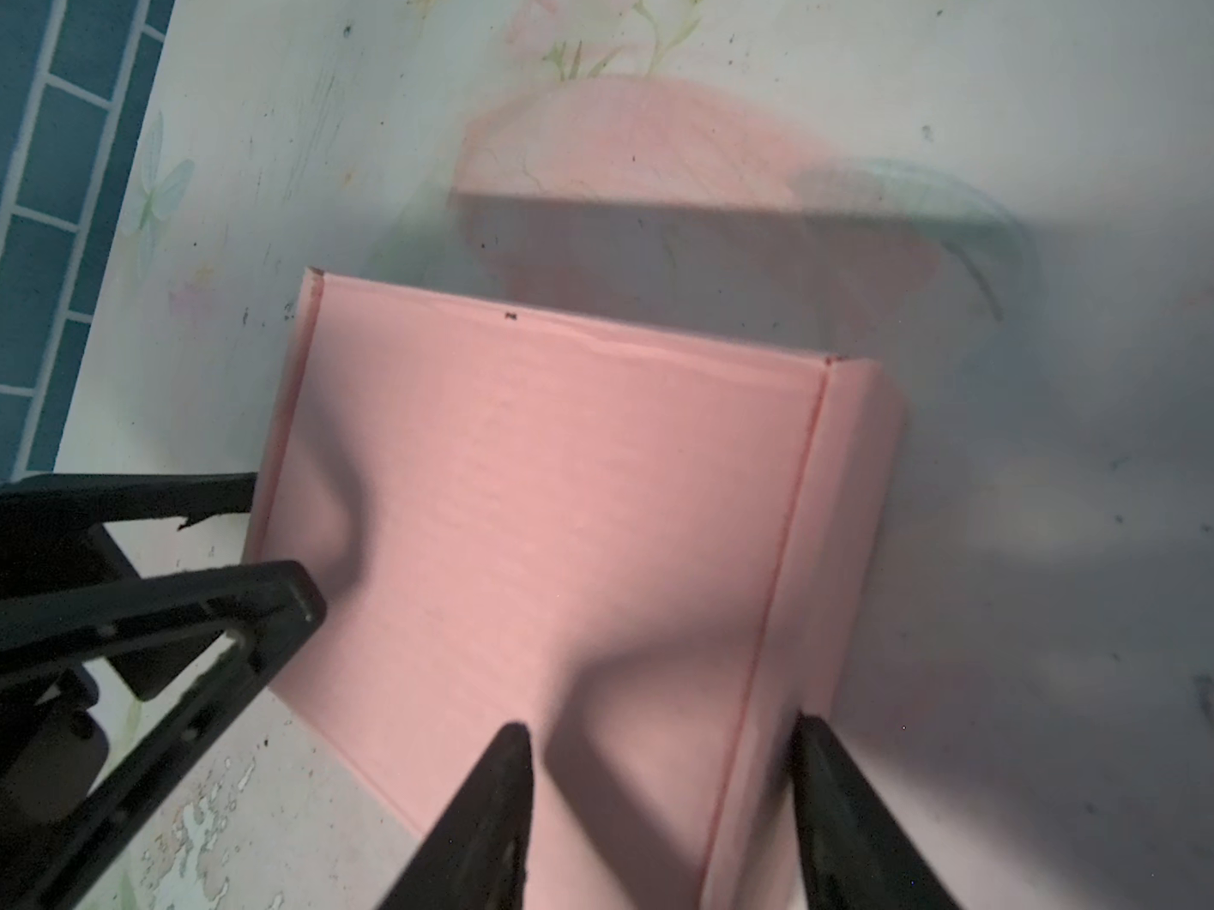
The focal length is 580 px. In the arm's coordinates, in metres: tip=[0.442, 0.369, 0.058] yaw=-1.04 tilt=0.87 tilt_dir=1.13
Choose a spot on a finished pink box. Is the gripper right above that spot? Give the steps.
Finished pink box: pixel (571, 508)
Going straight down, the gripper lands at: (645, 752)
Offset right in the picture: about -0.013 m
Offset up in the picture: about 0.037 m
Picture right, in the arm's axes = (cos(yaw), sin(yaw)) = (cos(-1.04), sin(-1.04)) = (0.506, -0.862)
Picture up, in the arm's axes = (-sin(yaw), cos(yaw)) = (0.862, 0.506)
Move = offset right * picture right + offset up * picture up = -0.013 * (0.506, -0.862) + 0.037 * (0.862, 0.506) = (0.025, 0.030) m
Target = tip + move = (0.442, 0.369) + (0.025, 0.030) = (0.467, 0.399) m
Length of the move = sqrt(0.025^2 + 0.030^2) = 0.039 m
Lined up (within 0.02 m)? 0.039 >= 0.02, so no
